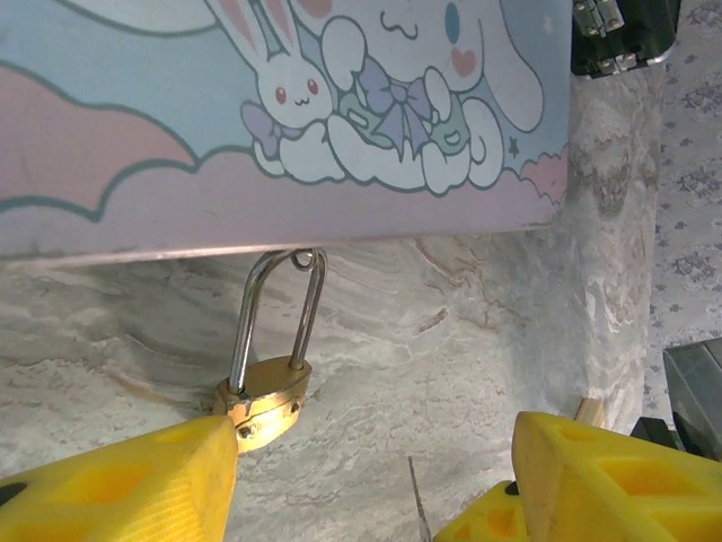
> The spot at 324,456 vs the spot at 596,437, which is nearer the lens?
In the comparison between the spot at 324,456 and the spot at 596,437, the closer to the camera is the spot at 596,437.
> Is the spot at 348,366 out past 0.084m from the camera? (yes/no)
yes
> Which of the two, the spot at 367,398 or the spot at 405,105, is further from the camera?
Between the spot at 367,398 and the spot at 405,105, the object deeper in the scene is the spot at 367,398.
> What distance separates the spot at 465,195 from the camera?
The spot at 465,195 lies at roughly 0.102m from the camera.
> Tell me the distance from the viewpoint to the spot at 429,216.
The spot at 429,216 has a depth from the camera of 0.092m.
